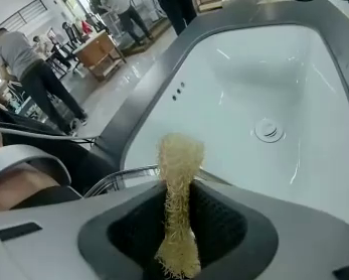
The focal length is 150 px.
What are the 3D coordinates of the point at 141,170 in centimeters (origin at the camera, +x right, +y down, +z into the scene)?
(-4.4, 4.2, 20.5)

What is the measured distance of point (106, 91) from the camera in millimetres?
2408

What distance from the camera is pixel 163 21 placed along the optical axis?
3161mm

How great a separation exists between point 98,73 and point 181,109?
10.017 ft

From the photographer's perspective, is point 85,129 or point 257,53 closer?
point 257,53

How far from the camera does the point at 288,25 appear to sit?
0.783 feet

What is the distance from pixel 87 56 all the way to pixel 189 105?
3.010m

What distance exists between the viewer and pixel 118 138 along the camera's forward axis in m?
0.268

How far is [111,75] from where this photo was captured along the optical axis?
266.9cm

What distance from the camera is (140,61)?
2.480 meters

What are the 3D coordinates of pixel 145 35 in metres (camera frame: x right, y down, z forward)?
(-0.709, -2.351, 2.933)

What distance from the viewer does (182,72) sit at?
0.321 metres

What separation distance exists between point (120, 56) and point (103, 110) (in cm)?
143.2

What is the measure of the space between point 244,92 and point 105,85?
281.5 cm

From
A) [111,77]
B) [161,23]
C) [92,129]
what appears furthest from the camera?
[161,23]

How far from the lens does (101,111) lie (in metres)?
2.157

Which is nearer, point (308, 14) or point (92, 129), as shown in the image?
point (308, 14)

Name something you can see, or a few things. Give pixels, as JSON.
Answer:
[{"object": "loofah", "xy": [179, 155]}]
